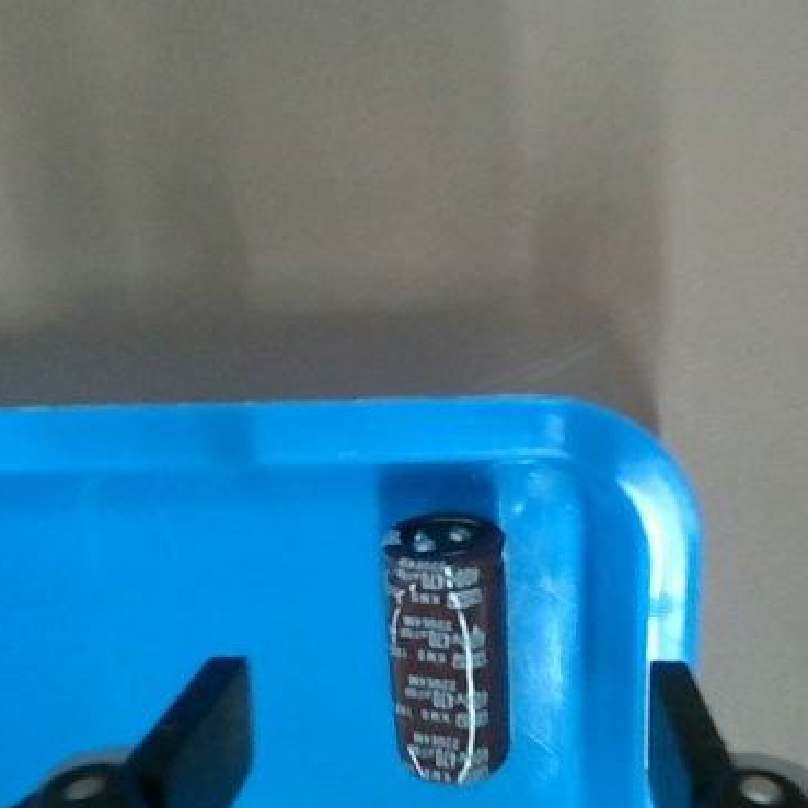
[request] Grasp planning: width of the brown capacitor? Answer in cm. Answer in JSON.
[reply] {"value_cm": 2.8}
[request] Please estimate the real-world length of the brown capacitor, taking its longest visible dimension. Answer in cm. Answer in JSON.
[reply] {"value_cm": 6.5}
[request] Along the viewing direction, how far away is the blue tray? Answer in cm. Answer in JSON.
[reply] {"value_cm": 18.2}
